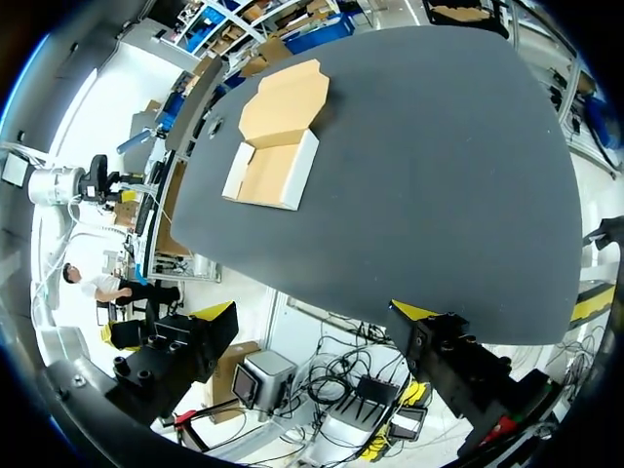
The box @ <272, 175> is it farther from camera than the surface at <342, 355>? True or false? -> False.
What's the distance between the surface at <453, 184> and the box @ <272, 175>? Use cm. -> 33 centimeters.
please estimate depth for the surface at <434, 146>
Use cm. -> 24 centimeters.
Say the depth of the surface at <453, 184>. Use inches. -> 9 inches.
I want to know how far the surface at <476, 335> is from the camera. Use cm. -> 17 centimeters.
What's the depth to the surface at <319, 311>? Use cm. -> 107 centimeters.
